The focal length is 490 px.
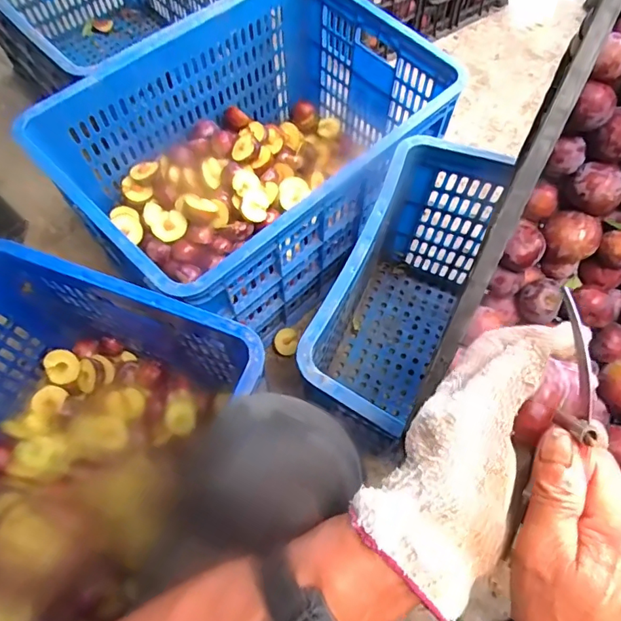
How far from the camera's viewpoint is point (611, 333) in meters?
0.552

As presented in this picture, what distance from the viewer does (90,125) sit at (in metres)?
0.742

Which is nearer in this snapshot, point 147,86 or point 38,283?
point 38,283

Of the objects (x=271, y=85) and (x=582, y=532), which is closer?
(x=582, y=532)

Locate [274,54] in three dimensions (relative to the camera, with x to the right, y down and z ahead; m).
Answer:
(-0.066, -0.480, 0.930)

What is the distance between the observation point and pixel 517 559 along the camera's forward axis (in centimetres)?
24.2

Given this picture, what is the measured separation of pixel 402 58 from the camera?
0.792 metres

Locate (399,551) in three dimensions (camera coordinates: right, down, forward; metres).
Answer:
(0.044, 0.119, 0.236)

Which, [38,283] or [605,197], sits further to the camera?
[38,283]

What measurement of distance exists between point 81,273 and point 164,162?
363 mm

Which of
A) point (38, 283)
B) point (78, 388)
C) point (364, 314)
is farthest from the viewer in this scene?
point (364, 314)

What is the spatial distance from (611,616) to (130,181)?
2.784ft

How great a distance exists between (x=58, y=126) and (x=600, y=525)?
76.8 centimetres

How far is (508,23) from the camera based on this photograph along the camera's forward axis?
1.239m

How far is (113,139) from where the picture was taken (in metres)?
0.792

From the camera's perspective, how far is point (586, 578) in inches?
8.62

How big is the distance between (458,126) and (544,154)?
79.0 centimetres

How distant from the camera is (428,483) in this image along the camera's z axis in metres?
0.238

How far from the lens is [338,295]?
21.82 inches

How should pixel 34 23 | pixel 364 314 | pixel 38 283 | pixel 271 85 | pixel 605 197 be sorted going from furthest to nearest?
pixel 34 23 > pixel 271 85 > pixel 364 314 > pixel 38 283 > pixel 605 197

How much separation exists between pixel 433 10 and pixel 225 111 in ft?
2.001

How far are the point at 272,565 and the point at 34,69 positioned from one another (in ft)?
4.424

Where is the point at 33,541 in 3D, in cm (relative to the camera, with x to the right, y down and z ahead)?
(-41.2, 34.6, 75.2)
